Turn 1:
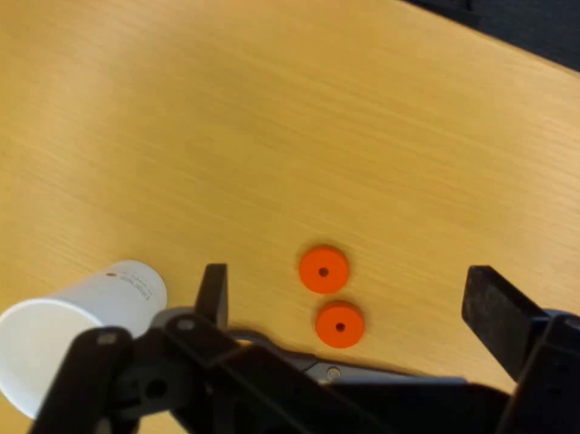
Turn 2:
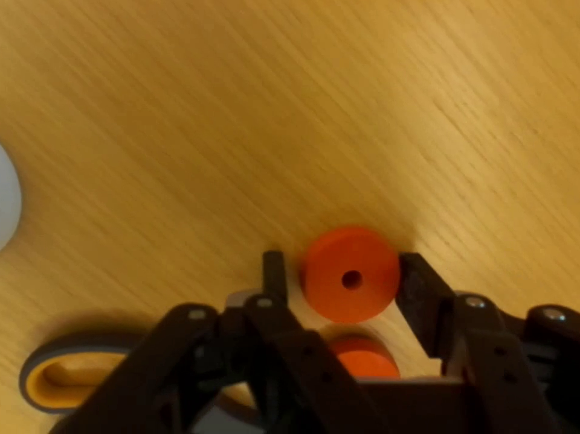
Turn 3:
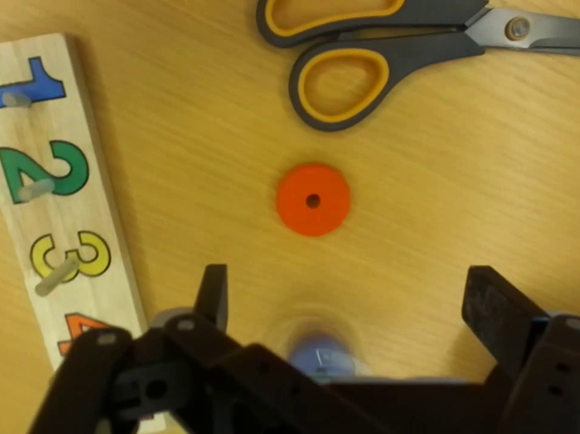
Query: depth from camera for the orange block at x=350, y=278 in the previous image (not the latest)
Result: 16.6 centimetres
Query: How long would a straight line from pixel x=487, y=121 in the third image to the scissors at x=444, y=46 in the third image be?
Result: 4.5 centimetres
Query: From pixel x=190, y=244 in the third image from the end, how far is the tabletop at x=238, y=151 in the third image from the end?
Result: 8.5 centimetres
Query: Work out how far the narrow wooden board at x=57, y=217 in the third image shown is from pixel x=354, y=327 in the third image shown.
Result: 16.9 centimetres
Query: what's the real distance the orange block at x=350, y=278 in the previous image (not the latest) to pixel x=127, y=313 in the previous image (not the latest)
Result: 8.6 centimetres
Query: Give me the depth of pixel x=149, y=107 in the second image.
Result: 14.7 centimetres
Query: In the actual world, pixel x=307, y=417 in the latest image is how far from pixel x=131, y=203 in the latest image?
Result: 17.7 centimetres
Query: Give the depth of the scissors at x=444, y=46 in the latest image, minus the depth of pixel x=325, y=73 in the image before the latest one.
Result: 5.8 centimetres
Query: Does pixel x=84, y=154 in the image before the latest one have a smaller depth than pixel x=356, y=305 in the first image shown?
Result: yep
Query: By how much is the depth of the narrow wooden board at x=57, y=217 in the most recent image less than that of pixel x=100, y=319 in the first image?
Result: 3.8 centimetres
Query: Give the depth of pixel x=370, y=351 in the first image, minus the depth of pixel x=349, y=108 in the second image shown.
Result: 20.3 centimetres
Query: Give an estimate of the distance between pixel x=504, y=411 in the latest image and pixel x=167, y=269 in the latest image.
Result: 18.9 centimetres
